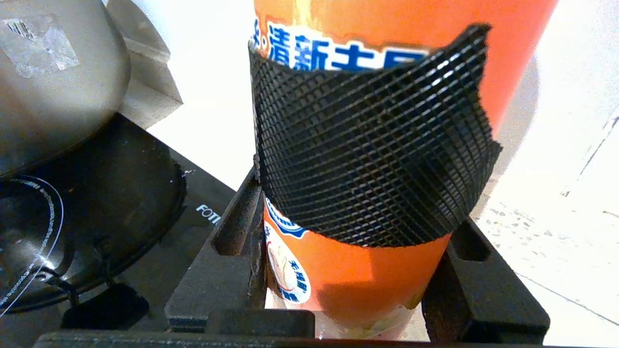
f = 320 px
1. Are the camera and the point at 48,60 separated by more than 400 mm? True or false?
false
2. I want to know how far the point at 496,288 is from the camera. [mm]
The depth is 91 mm.
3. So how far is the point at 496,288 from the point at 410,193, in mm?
About 45 mm apart.
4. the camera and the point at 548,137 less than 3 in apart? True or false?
false
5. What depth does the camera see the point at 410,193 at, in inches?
Roughly 2.9 in from the viewpoint.
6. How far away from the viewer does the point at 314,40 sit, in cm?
Depth: 6.1 cm.
